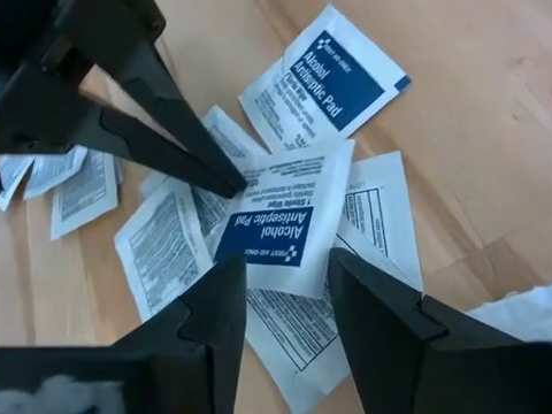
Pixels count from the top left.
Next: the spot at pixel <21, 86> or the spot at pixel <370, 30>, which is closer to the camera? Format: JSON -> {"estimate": "spot at pixel <21, 86>"}
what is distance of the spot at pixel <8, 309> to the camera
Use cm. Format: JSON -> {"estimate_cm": 20.2}
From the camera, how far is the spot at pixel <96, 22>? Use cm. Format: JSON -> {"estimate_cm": 10.7}
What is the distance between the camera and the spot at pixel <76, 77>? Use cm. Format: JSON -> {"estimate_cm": 12.1}
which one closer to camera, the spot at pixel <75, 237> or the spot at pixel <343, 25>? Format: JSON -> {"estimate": "spot at pixel <343, 25>"}
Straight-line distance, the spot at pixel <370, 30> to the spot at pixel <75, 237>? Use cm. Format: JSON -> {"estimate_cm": 16.5}
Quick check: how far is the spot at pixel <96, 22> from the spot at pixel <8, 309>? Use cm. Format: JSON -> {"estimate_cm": 17.6}
